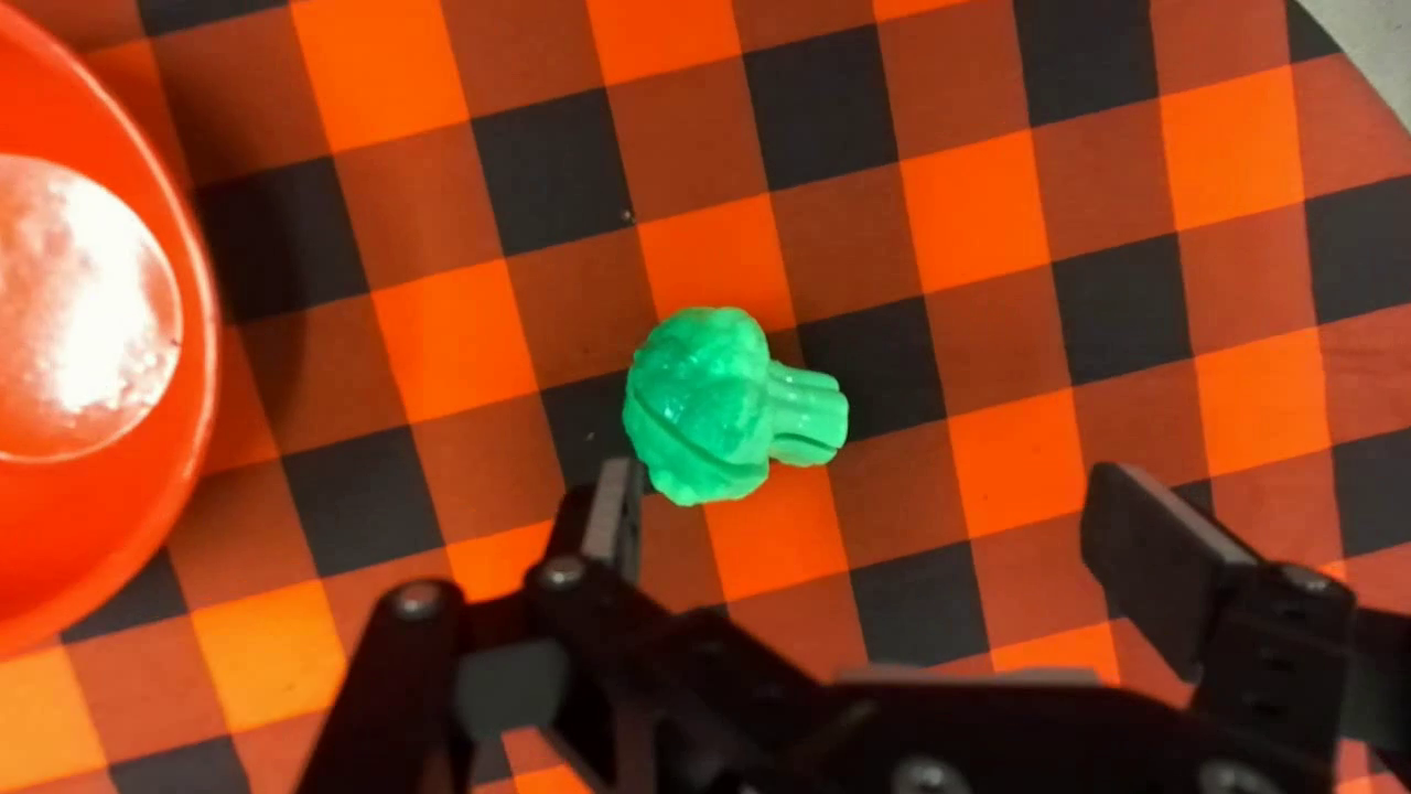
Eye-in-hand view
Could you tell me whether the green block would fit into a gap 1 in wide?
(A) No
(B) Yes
A
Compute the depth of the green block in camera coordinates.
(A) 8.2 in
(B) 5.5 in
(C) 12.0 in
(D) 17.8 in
A
